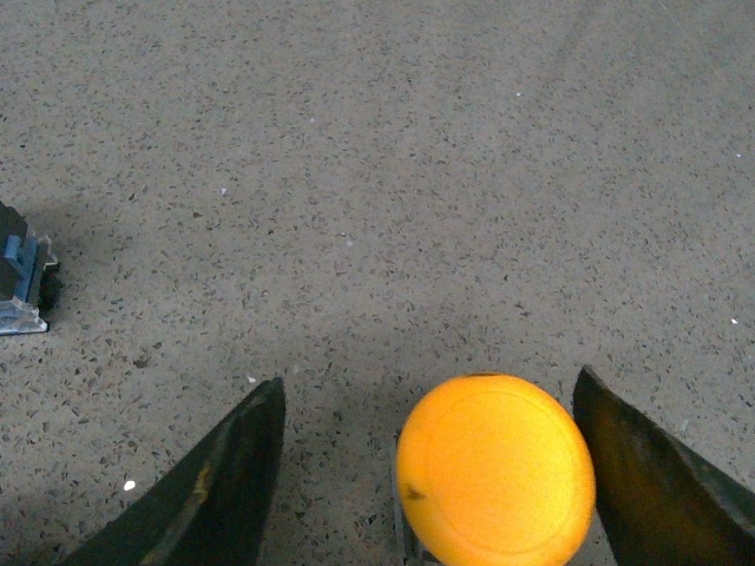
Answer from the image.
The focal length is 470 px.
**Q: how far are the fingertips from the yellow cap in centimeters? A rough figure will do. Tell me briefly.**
The straight-line distance between the gripper tips and the yellow cap is 3 cm.

